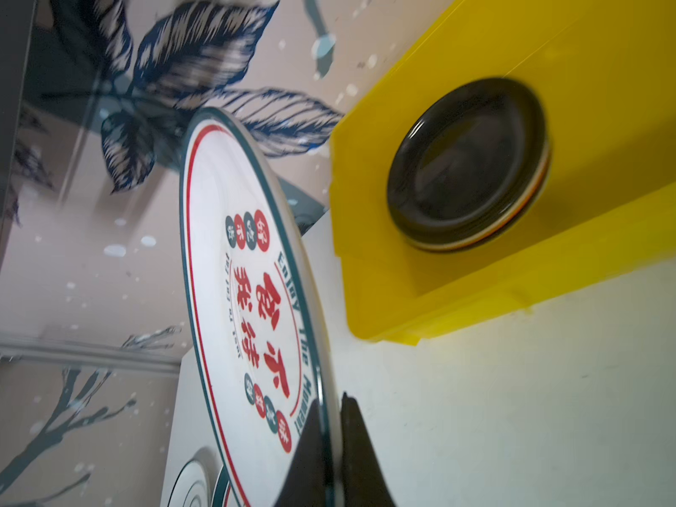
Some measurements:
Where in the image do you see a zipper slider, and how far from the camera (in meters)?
I don't see any zipper slider in this image.

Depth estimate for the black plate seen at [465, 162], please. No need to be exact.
0.26 m.

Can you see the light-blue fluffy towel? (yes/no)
No.

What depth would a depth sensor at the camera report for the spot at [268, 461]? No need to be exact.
0.16 m.

